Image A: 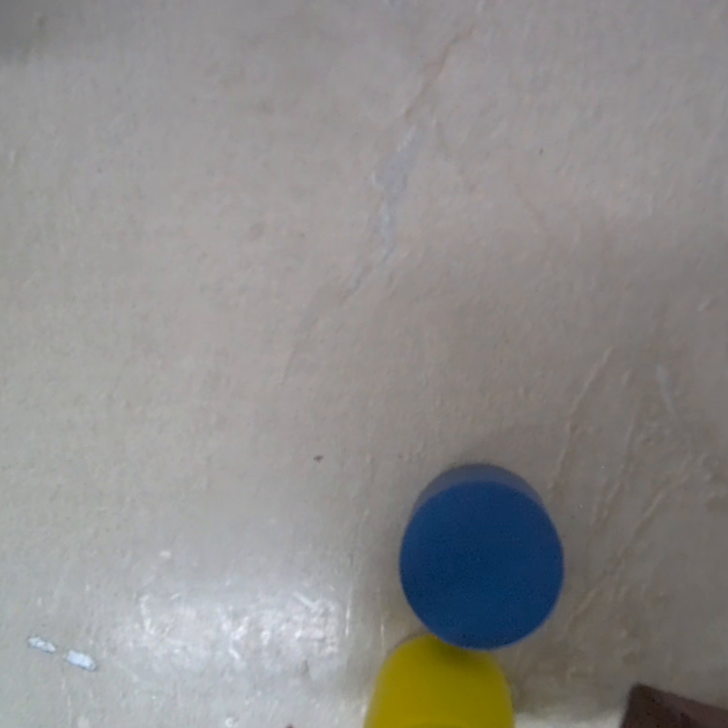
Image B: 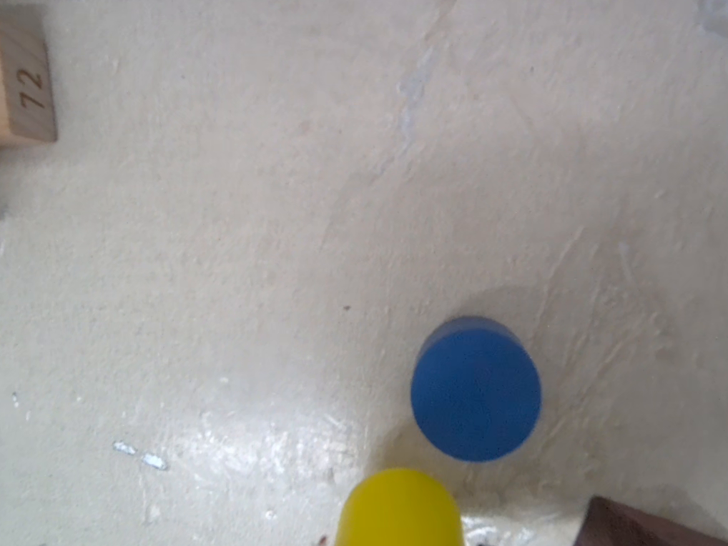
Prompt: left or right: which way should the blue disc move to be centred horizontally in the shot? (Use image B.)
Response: left

